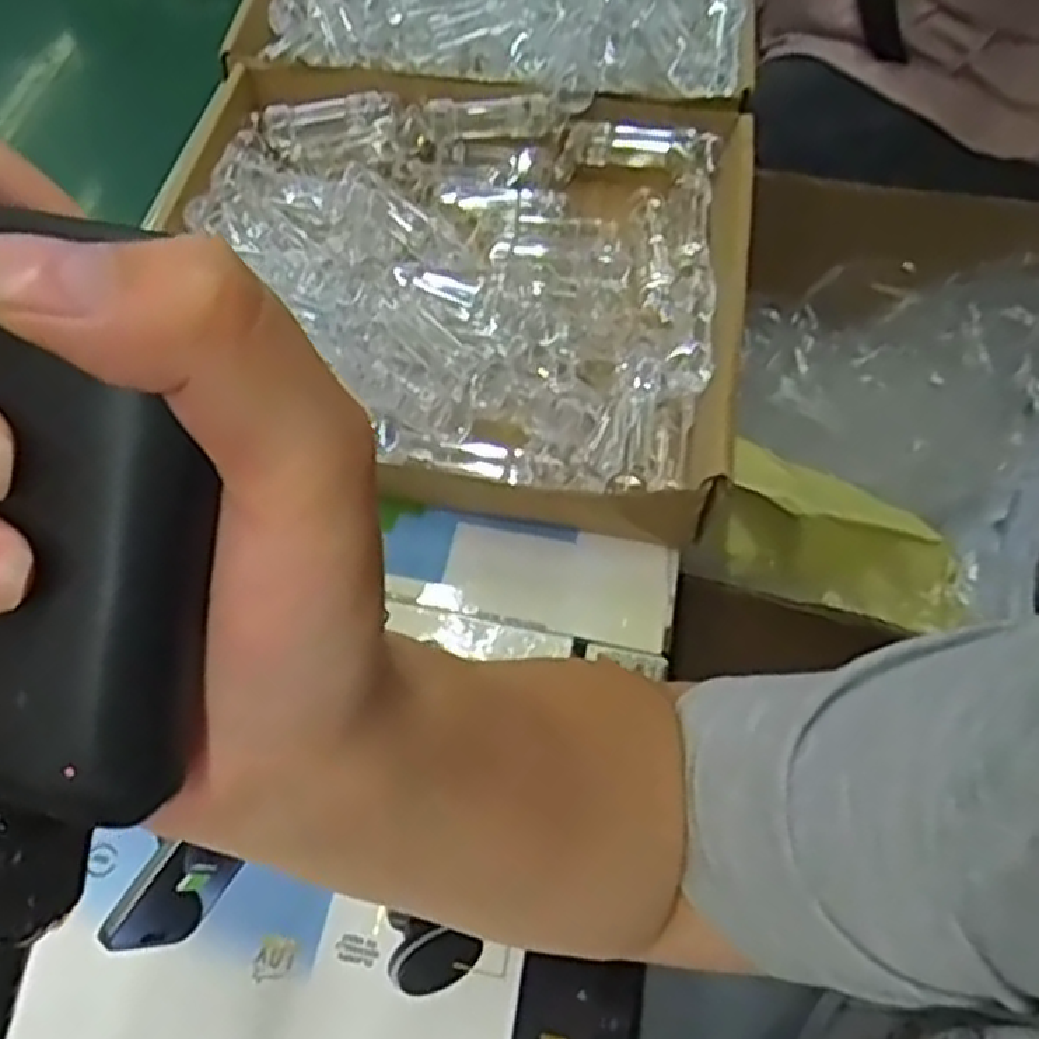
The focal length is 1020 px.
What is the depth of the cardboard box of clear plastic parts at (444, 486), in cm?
54.1
